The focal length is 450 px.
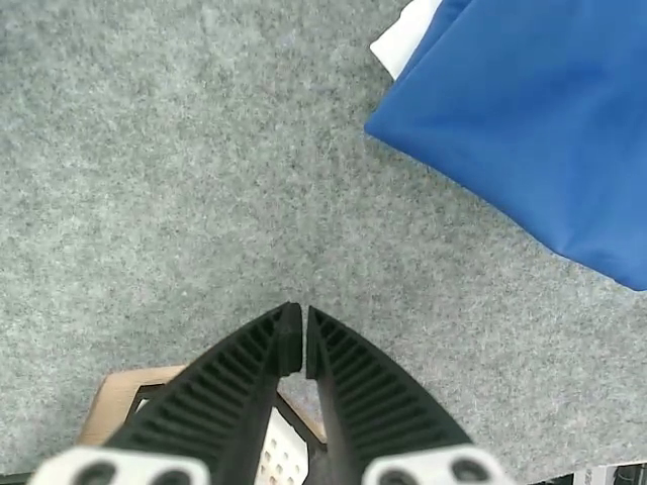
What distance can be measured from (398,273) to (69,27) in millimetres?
189

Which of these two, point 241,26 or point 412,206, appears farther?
point 412,206

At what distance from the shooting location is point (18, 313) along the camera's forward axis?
0.775 ft

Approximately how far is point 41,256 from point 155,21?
0.126 meters

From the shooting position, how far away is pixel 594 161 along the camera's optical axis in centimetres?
18.7

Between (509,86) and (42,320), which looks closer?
(509,86)

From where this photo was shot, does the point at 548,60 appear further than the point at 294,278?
No

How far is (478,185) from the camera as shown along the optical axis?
0.190 meters

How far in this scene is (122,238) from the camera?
0.227m

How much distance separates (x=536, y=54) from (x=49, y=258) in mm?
242

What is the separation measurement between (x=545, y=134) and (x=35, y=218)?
23.6 cm

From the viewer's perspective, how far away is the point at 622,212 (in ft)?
0.616

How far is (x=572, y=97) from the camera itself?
0.188 m

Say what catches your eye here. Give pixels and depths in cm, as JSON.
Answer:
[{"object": "blue shirt", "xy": [525, 131], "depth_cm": 18.7}]

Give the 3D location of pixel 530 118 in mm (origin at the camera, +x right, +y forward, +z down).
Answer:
(80, 186, -51)

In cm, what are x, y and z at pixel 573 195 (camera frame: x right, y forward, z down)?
(10.0, 18.9, -2.0)

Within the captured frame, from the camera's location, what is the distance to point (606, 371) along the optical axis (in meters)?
0.263

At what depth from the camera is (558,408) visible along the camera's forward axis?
0.267 metres
